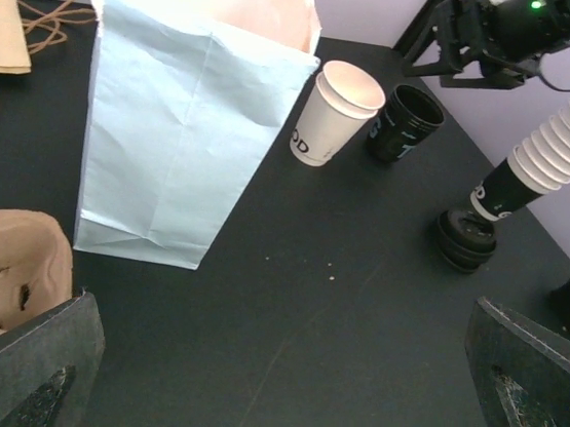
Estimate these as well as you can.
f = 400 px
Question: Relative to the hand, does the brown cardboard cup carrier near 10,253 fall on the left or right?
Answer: left

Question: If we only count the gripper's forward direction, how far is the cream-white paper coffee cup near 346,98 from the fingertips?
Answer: 39.7 centimetres

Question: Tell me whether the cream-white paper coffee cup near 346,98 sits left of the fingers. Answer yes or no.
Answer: no

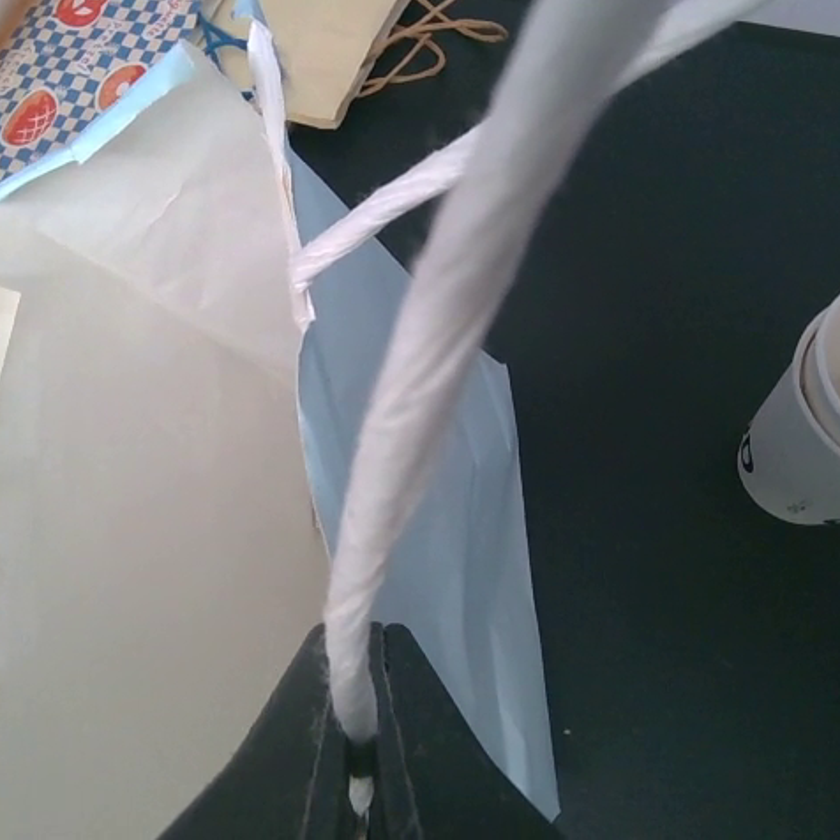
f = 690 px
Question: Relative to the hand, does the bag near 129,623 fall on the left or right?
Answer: left

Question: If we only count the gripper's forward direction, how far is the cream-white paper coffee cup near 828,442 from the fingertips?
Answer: 16.1 centimetres

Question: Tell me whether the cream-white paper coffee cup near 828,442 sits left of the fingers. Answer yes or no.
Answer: no

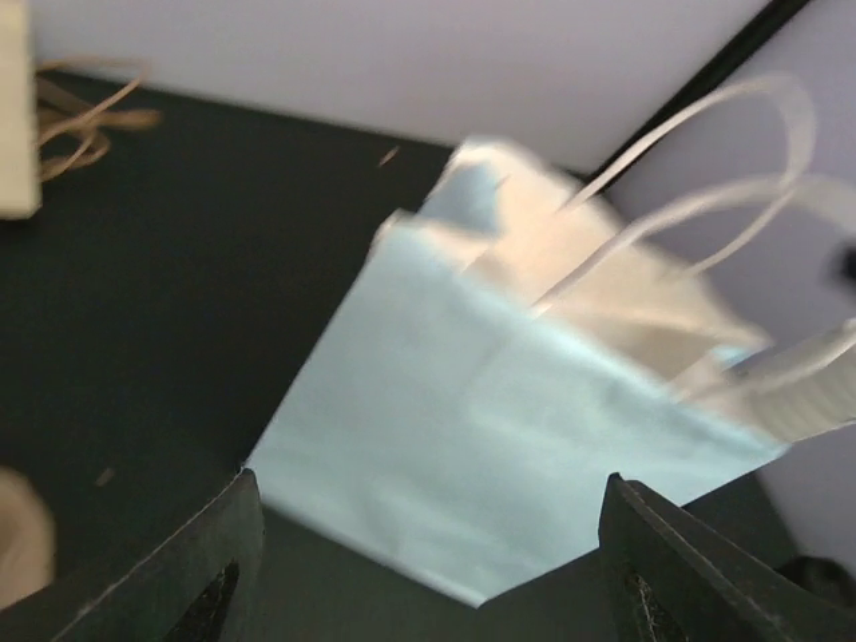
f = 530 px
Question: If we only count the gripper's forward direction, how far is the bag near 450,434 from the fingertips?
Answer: 14.2 centimetres

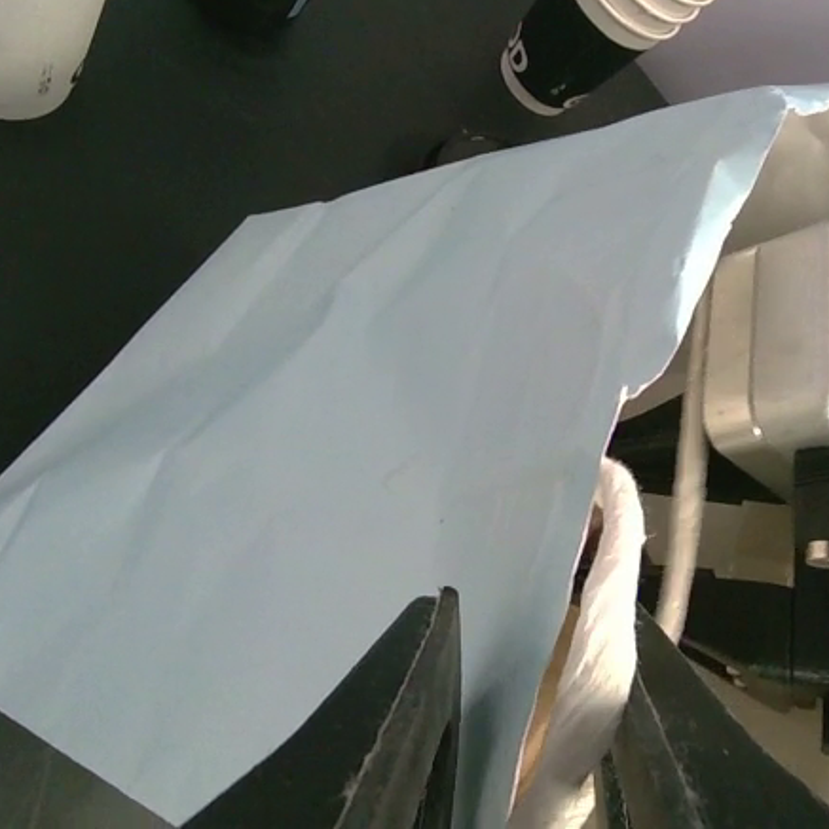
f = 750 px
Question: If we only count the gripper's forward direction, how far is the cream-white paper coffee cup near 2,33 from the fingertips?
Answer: 23.8 centimetres

